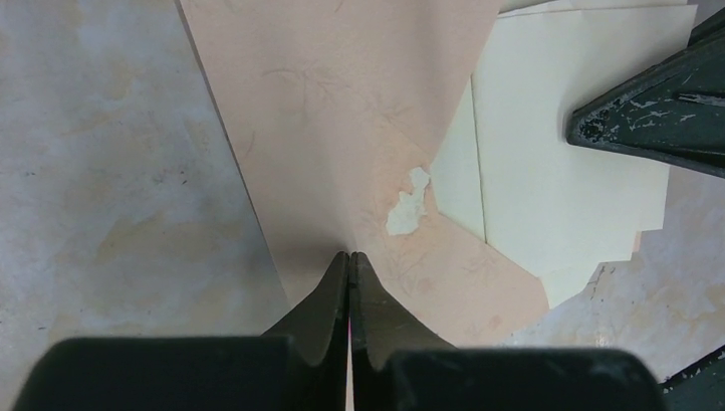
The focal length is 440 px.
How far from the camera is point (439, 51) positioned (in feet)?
0.487

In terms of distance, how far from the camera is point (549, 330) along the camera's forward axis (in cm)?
20.8

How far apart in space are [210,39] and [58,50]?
0.037 m

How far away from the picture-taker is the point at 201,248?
0.132 metres

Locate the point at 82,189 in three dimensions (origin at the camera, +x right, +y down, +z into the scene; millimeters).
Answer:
(-76, -4, 115)

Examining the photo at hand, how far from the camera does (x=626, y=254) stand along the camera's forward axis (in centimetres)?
19.6

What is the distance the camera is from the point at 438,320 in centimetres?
17.8

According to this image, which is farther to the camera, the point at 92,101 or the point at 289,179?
the point at 289,179

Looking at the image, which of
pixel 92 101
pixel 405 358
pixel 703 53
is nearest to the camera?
pixel 405 358

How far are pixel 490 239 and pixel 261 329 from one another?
9.6 cm

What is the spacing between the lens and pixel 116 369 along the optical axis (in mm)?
32

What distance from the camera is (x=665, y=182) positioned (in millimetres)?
185

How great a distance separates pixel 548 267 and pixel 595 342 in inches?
2.59

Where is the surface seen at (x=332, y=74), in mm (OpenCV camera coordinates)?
(-9, -41, 136)

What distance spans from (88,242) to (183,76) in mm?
53

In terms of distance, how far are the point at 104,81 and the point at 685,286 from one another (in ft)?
0.970

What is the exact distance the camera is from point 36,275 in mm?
115

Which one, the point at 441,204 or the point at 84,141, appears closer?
the point at 84,141

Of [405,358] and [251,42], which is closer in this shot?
[405,358]

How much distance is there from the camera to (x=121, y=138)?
0.116 m

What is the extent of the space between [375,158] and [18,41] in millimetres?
102

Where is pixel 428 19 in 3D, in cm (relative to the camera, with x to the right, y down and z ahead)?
(2.2, -6.2, 14.4)

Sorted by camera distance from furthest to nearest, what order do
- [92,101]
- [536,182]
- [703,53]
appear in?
[536,182] → [703,53] → [92,101]
